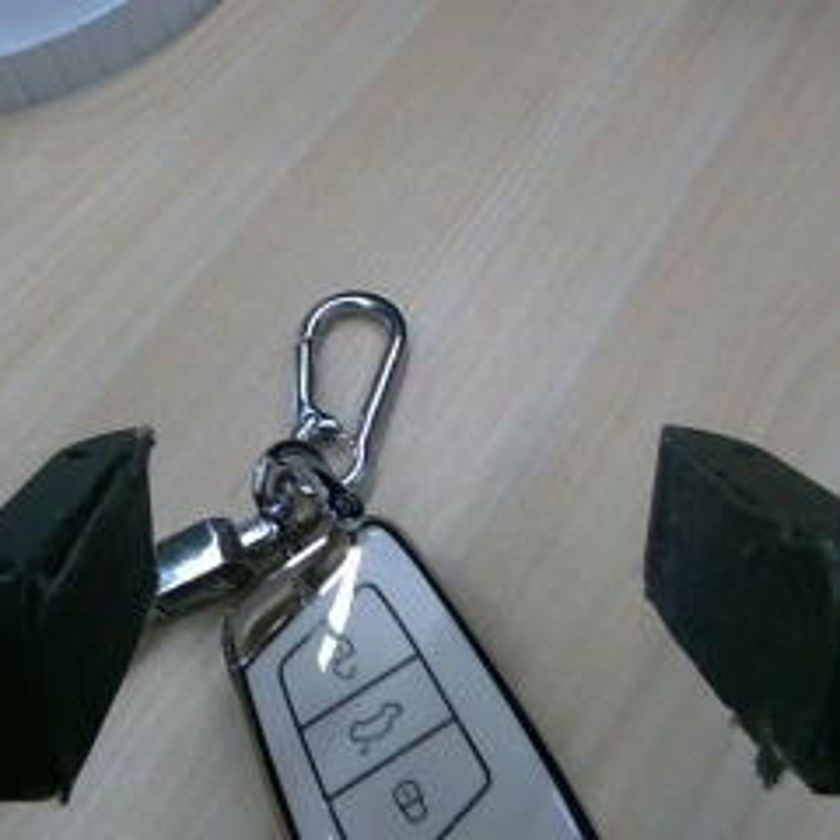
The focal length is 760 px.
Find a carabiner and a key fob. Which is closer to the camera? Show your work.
Carabiner: pixel (320, 428), depth ~ 14.5 cm
Key fob: pixel (400, 750), depth ~ 10.9 cm
Comparison: 10.9 < 14.5
Closer to the camera: key fob
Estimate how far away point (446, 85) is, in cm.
18.5
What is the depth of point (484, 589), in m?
0.133
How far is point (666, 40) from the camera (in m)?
0.184
